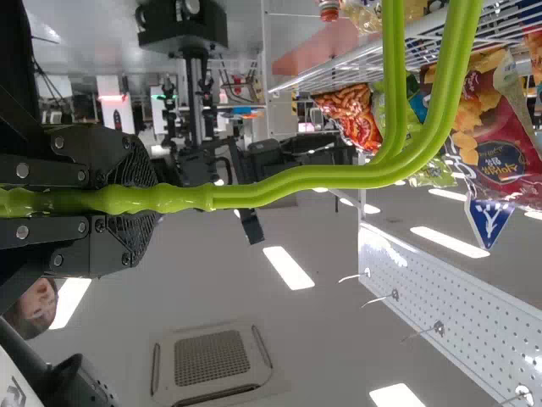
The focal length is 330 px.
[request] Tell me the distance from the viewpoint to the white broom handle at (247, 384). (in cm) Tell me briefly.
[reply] This image doesn't seem to have a white broom handle in it.
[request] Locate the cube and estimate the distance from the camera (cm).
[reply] This image doesn't seem to have a cube in it.
